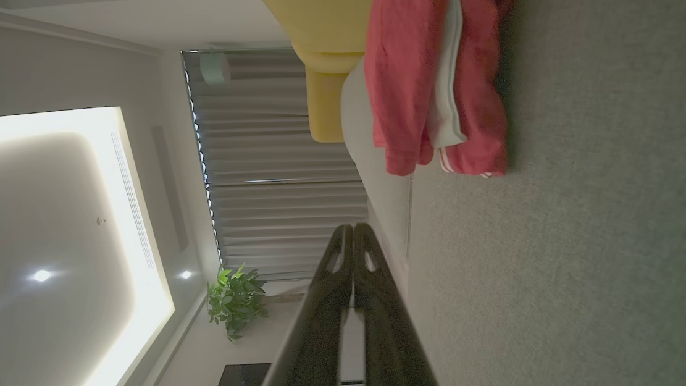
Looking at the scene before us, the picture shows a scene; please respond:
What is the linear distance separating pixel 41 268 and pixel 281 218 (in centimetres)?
242.3

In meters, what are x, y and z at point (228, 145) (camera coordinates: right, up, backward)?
(-1.388, 0.576, -3.770)

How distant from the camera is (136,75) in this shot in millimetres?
3062

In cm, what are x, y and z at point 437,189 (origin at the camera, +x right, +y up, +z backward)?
(9.4, 0.3, -30.1)

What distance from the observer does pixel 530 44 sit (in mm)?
166

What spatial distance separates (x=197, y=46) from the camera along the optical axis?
3246mm

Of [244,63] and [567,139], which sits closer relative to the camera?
[567,139]

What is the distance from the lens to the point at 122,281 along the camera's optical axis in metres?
2.863

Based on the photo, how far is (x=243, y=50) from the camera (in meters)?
3.452

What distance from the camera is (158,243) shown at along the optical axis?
11.018ft

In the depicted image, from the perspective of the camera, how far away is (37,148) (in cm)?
208.2

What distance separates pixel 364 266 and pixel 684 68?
0.408 ft

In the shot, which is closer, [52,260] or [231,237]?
[52,260]

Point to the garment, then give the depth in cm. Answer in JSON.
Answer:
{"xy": [430, 79], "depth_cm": 18.9}

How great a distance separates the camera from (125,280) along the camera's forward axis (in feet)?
9.501

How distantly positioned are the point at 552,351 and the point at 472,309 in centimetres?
8.0

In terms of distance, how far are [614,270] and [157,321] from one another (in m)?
4.027

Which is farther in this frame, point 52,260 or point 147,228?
point 147,228
